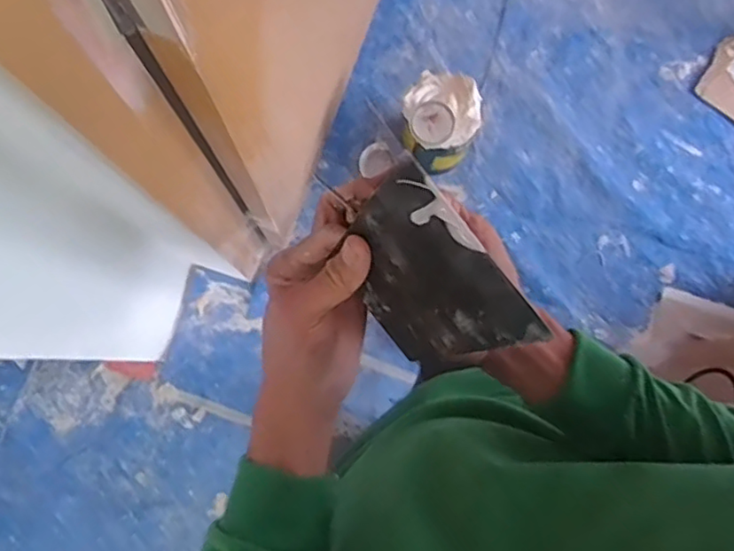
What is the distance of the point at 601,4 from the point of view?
1.675 metres

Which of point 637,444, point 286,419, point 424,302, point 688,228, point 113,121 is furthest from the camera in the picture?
point 688,228

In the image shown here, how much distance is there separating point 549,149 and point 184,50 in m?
1.240

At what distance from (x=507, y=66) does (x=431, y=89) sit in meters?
0.372

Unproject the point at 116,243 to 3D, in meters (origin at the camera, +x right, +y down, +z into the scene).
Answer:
(-0.415, -0.053, 1.000)

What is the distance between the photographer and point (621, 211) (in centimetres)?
158.2

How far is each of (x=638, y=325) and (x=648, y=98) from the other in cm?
59.6

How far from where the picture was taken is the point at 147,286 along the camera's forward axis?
3.775 ft

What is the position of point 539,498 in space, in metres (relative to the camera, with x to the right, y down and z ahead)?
(0.093, 0.120, 0.348)

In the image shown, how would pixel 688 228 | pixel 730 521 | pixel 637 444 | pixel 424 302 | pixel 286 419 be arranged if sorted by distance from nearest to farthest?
pixel 730 521 → pixel 424 302 → pixel 286 419 → pixel 637 444 → pixel 688 228

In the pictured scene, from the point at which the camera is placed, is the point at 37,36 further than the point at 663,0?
No

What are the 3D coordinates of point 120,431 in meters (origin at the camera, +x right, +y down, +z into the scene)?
(-0.575, 0.361, 1.425)

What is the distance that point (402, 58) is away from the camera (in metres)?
1.607

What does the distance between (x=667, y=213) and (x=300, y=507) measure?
1.474 metres

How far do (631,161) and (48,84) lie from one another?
4.921 feet

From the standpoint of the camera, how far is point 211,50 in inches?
23.18

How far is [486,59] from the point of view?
5.314 feet

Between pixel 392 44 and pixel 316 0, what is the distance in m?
0.666

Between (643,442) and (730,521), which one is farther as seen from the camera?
(643,442)

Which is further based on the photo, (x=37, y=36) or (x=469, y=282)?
(x=37, y=36)

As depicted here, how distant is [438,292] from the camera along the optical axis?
32.7cm

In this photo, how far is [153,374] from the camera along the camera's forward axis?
1.428 m

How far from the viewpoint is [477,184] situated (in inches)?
61.74
